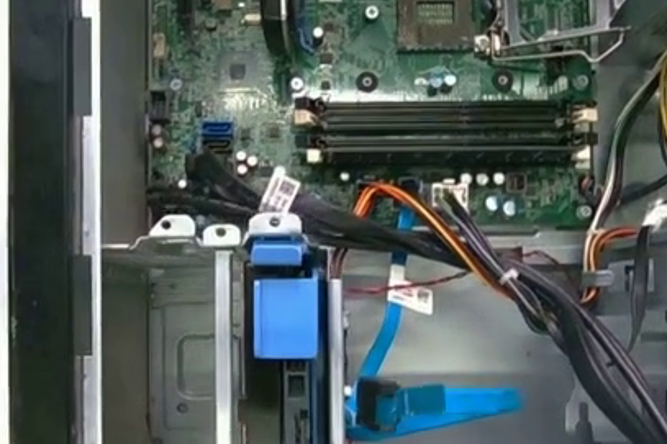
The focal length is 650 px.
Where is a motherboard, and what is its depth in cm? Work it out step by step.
Position in the image: (331, 40)
Edge pixels: (153, 54), (579, 54)
Size in the image = 579 - 153 = 426 px
Physical size ≈ 23.1 cm
Distance = focal length * physical size / size in the image = 650 * 23.1 / 426 = 35.2 cm
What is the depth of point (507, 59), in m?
0.354
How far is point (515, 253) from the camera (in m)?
0.362
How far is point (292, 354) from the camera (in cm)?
21.6
